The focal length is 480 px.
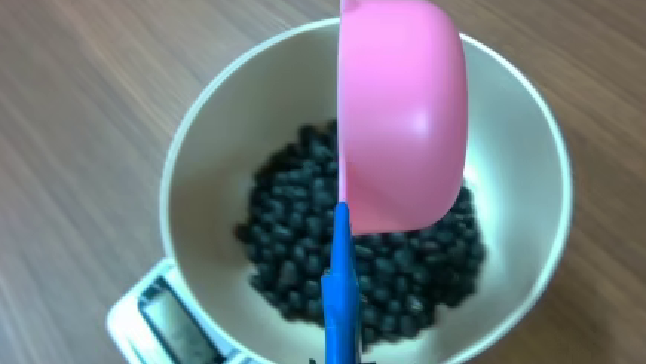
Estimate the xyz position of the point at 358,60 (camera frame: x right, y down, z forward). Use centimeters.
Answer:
(0.9, -3.1, 12.7)

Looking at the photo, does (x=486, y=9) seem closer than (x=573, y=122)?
No

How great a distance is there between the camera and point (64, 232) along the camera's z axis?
33.3 cm

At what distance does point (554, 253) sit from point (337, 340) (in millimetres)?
122

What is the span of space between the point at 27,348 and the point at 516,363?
29.2cm

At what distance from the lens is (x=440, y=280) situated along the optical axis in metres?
0.225

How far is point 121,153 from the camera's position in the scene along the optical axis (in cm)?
35.4

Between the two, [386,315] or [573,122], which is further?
[573,122]

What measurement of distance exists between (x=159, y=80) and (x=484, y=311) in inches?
11.54

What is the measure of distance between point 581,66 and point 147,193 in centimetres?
30.8

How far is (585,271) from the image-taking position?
26.3 cm

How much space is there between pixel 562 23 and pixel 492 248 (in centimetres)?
20.2

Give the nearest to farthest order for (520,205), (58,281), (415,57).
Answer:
(415,57)
(520,205)
(58,281)

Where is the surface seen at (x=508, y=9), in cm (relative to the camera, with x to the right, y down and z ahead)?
(13.7, -12.6, 35.4)

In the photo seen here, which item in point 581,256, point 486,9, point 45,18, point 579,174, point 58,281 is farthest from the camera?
point 45,18

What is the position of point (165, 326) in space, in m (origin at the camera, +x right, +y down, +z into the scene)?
(-0.089, 0.082, 0.273)

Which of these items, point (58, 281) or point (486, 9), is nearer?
point (58, 281)

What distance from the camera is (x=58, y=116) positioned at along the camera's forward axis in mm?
379

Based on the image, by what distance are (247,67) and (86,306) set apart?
0.187 m

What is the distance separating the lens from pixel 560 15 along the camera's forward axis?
13.55 inches

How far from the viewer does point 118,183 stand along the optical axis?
0.343 m

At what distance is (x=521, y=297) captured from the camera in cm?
17.2

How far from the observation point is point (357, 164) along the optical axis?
0.416ft
